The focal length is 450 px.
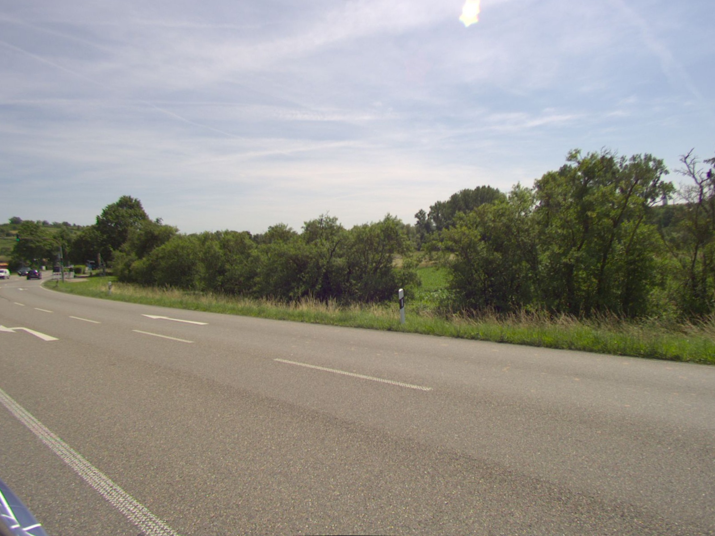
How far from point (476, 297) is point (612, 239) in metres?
5.20

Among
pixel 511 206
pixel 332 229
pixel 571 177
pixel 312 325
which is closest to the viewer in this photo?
pixel 312 325

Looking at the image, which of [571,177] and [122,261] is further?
[122,261]

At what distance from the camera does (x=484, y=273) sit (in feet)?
61.7

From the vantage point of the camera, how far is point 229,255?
31847 mm

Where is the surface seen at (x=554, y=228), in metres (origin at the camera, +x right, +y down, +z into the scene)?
(8.11, -1.59, 18.54)

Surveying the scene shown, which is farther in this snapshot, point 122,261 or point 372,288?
point 122,261

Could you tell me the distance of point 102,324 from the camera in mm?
13489

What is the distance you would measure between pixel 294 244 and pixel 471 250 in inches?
533

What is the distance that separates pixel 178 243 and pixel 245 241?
14043mm

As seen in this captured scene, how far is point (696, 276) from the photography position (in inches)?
517

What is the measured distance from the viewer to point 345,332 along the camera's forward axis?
11.0 metres

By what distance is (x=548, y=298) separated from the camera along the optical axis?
1557 centimetres

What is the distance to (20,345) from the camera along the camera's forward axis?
9.49 metres

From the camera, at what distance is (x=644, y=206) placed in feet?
48.7

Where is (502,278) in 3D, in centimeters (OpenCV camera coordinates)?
(539, 38, 1665)

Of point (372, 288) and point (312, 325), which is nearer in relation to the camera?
point (312, 325)

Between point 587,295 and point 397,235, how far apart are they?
9.35m

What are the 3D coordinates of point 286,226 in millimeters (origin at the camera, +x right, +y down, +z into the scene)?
(-4132, -2331, 25888)

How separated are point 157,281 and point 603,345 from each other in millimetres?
40613

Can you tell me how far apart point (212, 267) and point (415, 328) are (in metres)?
25.3

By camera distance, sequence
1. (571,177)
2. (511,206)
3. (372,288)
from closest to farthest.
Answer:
(571,177) → (511,206) → (372,288)

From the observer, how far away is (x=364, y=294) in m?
21.8
